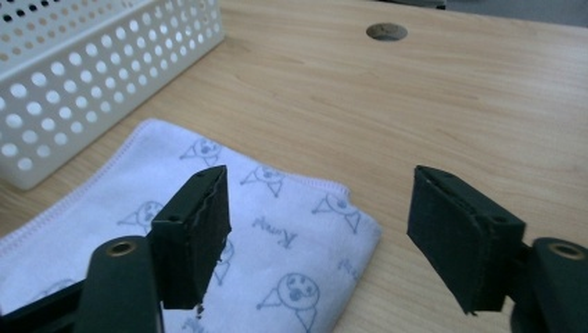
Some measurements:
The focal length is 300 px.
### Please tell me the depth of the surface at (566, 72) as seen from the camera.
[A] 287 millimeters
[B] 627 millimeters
[A]

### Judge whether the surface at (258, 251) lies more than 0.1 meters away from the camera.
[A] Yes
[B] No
[A]

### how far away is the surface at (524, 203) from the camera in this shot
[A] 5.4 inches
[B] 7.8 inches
[B]

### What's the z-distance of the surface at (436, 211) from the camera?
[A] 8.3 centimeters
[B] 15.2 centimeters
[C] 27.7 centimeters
[A]

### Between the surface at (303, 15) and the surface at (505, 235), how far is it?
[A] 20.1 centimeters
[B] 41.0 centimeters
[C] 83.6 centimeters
[B]

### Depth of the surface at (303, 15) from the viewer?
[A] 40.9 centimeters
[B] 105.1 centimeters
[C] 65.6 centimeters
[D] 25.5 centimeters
[A]

